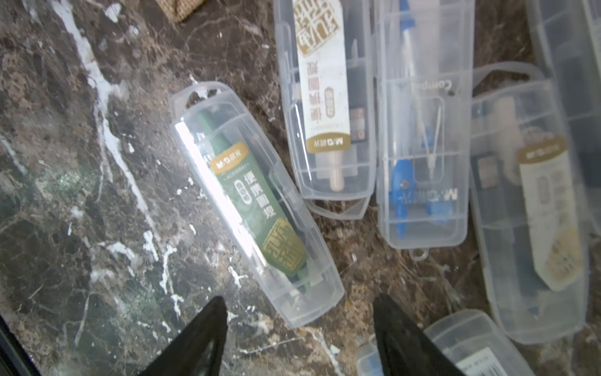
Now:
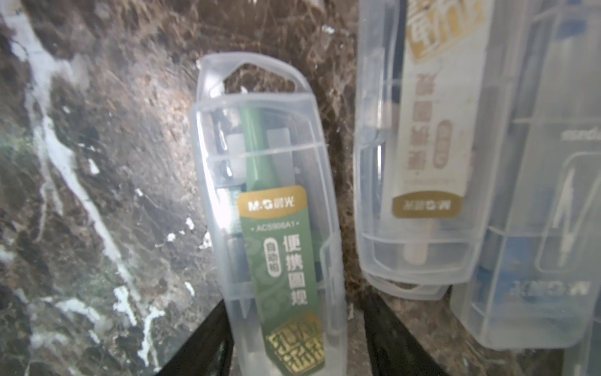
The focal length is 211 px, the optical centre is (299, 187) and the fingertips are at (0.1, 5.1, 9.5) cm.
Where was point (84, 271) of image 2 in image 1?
[125, 221]
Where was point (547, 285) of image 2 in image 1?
[426, 193]
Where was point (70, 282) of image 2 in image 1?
[116, 230]
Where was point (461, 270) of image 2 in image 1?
[364, 187]
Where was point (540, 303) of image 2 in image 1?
[425, 208]
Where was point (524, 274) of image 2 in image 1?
[408, 187]
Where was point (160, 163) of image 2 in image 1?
[170, 141]
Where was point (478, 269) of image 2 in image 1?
[379, 188]
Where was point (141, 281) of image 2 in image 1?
[161, 226]
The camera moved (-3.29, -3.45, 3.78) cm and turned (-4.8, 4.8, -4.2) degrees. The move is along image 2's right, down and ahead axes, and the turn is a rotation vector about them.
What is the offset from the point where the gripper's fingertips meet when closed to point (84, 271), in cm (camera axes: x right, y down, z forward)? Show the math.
In image 1: (125, 221)
Lens distortion: small
Corrected for the turn = (125, 221) rotated by (4.8, -4.8, 4.2) degrees = (93, 191)
Parallax in y = 191 - 271 = -80 px
Pixels from centre = 191 - 187 = 4 px
Depth = (focal length × move down - pixels from centre × move ahead) / parallax = (211 × (-3.45) - 4 × 3.78) / (-80) = (-727.95 - 15.12) / (-80) = -743.07 / (-80) = 9.3 cm
Right of the camera ≈ -9.5 cm
Down from the camera ≈ 3.5 cm
From the fingertips = (right, down, depth) - fingertips = (-9.5, 3.5, 9.3) - (0.1, 5.1, 9.5) = (-9.6, -1.6, -0.2) cm
Between the fingers? no
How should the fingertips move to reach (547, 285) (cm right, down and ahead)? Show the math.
In image 1: (426, 193)
Lens distortion: small
Corrected for the turn = (426, 193) rotated by (4.8, -4.8, 4.2) degrees = (403, 184)
Parallax in x = 403 - 547 = -144 px
Pixels from centre = 403 - 299 = 104 px
Depth = (focal length × move right - pixels from centre × move ahead) / parallax = (211 × (-3.29) - 104 × 3.78) / (-144) = (-694.19 - 393.12) / (-144) = -1087.31 / (-144) = 7.6 cm
Right of the camera ≈ 8.9 cm
Down from the camera ≈ 3.3 cm
From the fingertips = (right, down, depth) - fingertips = (8.9, 3.3, 7.6) - (0.1, 5.1, 9.5) = (8.8, -1.8, -1.9) cm
Between the fingers? no
